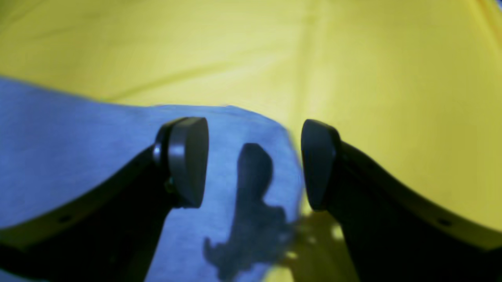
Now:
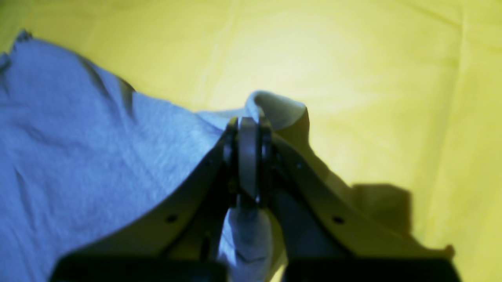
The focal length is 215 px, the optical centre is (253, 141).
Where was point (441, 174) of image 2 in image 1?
[305, 102]
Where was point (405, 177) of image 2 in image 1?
[277, 114]
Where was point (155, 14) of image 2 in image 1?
[13, 18]
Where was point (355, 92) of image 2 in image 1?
[222, 51]
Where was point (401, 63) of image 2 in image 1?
[256, 18]
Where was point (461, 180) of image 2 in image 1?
[321, 103]
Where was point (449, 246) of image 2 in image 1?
hidden
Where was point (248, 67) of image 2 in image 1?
[119, 49]
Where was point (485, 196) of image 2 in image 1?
[342, 111]
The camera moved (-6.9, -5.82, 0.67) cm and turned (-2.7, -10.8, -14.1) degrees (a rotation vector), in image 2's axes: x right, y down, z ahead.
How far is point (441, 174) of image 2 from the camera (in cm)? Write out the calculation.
In image 1: (305, 102)
Lens distortion: small
With the camera's turn undone = (305, 102) rotated by (2.7, 10.8, 14.1) degrees = (361, 109)
Disparity in x = 361 − 441 = -80 px
Pixels from centre = 361 − 253 = 108 px
Depth = (focal length × move right − pixels from centre × move ahead) ÷ disparity = (215 × (-6.9) − 108 × 0.67) ÷ (-80) = (-1483.5 − 72.36) ÷ (-80) = -1555.86 ÷ (-80) = 19.4 cm
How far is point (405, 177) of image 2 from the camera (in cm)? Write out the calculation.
In image 1: (277, 114)
Lens distortion: small
With the camera's turn undone = (277, 114) rotated by (2.7, 10.8, 14.1) degrees = (327, 114)
Disparity in x = 327 − 405 = -78 px
Pixels from centre = 327 − 253 = 74 px
Depth = (focal length × move right − pixels from centre × move ahead) ÷ disparity = (215 × (-6.9) − 74 × 0.67) ÷ (-78) = (-1483.5 − 49.58) ÷ (-78) = -1533.08 ÷ (-78) = 19.7 cm
